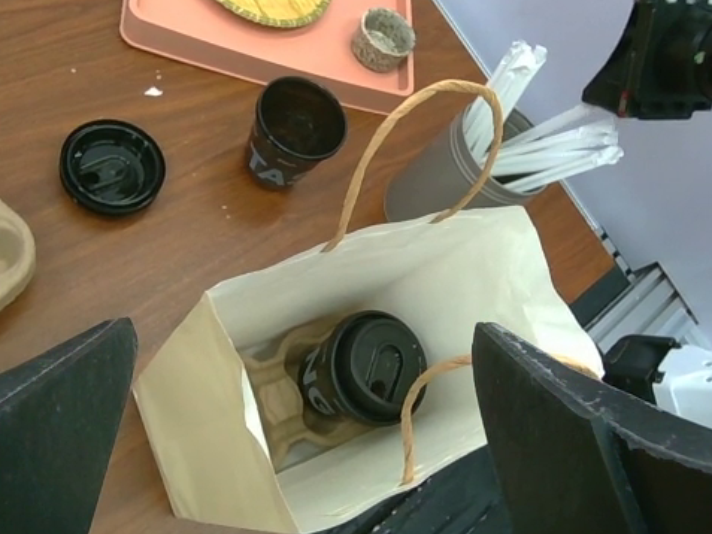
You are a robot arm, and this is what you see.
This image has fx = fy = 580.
Is the open paper bag at <496, 264> farther from the camera than point <372, 306>? Yes or no?

no

Nearer to camera: the lidded black coffee cup at <367, 364>, or point <179, 263>?

the lidded black coffee cup at <367, 364>

what depth is point <363, 440> at

48.0 cm

Camera distance of point <308, 36>?

67.9 cm

If you measured straight from the lidded black coffee cup at <367, 364> to the open paper bag at <496, 264> with a ruler, what would you get?

12.2 cm

Is it more than 30 cm from the camera to point <527, 197>? Yes or no?

yes

